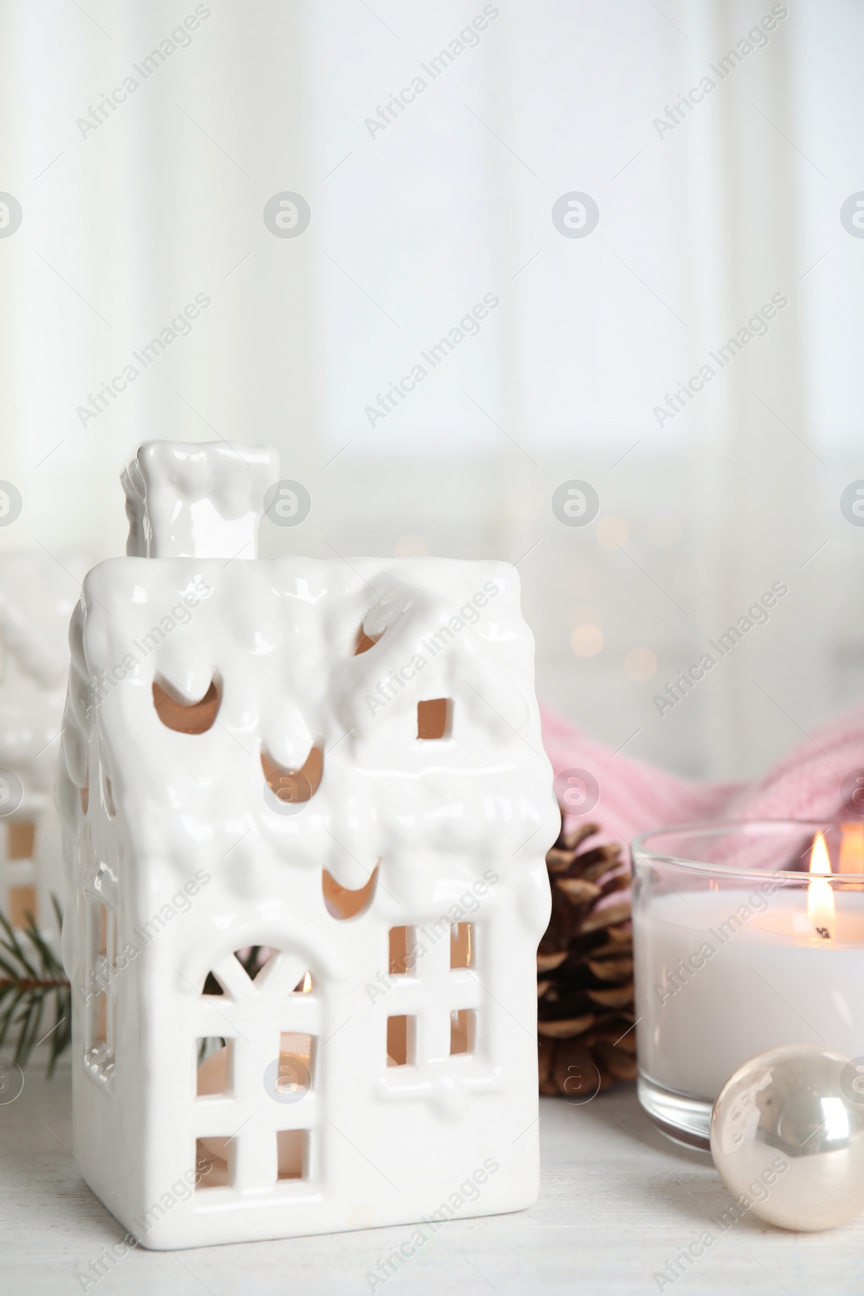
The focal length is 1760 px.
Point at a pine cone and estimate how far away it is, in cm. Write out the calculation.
Position in the image: (585, 972)
Opposite edges: (585, 1097), (587, 824)
Apparent size = √((587 - 585)² + (1097 - 824)²) = 273 px
Physical size ≈ 6.7 cm
Depth = focal length × physical size / apparent size = 1760 × 6.7 / 273 = 43.2 cm
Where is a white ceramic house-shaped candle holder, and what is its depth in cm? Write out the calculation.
Position in the image: (310, 863)
Opposite edges: (264, 449), (329, 1226)
Apparent size = √((329 - 264)² + (1226 - 449)²) = 780 px
Physical size ≈ 15.7 cm
Depth = focal length × physical size / apparent size = 1760 × 15.7 / 780 = 35.4 cm
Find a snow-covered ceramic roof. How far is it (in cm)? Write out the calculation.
Position in the image: (311, 705)
Opposite edges: (70, 690), (537, 736)
Apparent size = √((537 - 70)² + (736 - 690)²) = 469 px
Physical size ≈ 9.4 cm
Depth = focal length × physical size / apparent size = 1760 × 9.4 / 469 = 35.3 cm
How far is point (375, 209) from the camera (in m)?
0.520
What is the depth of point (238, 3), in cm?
51.5
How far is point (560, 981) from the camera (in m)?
0.436
